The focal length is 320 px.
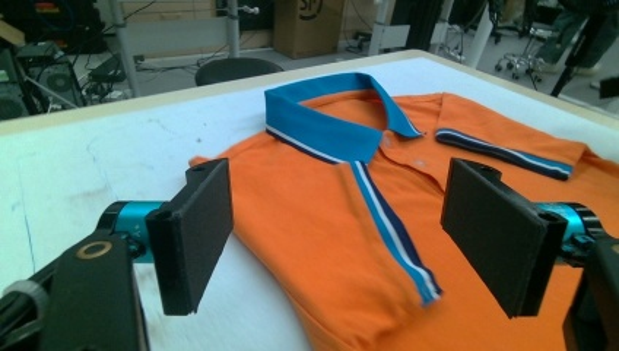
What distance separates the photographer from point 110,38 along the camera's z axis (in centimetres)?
225.8

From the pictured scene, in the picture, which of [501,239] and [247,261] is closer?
[501,239]

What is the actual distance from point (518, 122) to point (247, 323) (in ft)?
1.36

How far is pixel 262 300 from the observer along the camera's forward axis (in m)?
0.19

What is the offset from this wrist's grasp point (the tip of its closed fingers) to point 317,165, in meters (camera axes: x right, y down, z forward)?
(-0.002, -0.017, 0.194)

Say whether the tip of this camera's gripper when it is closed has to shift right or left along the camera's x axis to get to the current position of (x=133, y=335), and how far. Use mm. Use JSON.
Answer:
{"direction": "left", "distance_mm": 35}

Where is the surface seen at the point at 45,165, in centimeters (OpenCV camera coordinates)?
(-22.7, -0.8, 27.1)

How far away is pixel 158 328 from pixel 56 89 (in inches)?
62.33

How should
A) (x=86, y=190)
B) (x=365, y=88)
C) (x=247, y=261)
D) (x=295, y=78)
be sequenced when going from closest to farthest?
(x=247, y=261)
(x=86, y=190)
(x=365, y=88)
(x=295, y=78)

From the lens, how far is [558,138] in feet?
1.26

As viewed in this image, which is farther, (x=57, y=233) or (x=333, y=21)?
(x=333, y=21)

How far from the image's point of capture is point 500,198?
0.08 m

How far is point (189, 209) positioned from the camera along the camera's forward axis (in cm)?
7.4

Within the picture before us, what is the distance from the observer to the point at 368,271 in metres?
0.21

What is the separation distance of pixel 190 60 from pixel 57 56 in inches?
39.48

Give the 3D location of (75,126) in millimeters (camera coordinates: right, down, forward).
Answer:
(-241, -50, 323)

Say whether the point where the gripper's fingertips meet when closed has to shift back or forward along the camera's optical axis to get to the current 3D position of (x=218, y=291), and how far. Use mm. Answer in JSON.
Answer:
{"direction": "forward", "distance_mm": 82}

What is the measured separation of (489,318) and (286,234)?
143 millimetres

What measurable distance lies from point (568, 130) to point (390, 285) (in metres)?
0.41

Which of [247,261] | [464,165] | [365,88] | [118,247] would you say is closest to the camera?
[118,247]

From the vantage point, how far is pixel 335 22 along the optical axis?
8.634 ft

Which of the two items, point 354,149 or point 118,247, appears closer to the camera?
point 118,247

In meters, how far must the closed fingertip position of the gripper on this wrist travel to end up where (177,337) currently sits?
0.13

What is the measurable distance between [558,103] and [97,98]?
1945mm

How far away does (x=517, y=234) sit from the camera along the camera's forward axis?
7.4 cm

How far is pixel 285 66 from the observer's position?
242.9 cm

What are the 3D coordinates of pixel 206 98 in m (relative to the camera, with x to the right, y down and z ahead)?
(-0.132, -0.098, 0.404)
